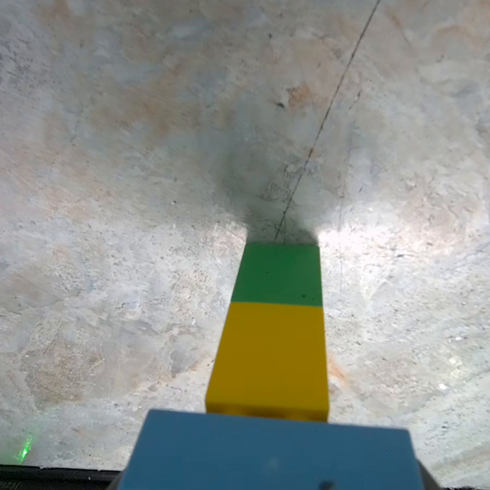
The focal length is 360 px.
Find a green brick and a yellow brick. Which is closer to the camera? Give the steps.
Green brick: pixel (278, 274), depth ~ 13.2 cm
Yellow brick: pixel (268, 359), depth ~ 10.0 cm
Compare the depths: 10.0 < 13.2
Answer: yellow brick
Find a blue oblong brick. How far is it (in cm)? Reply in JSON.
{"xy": [272, 460], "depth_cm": 7.6}
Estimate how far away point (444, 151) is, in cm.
13.2
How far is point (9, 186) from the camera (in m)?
0.147
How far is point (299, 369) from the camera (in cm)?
9.7
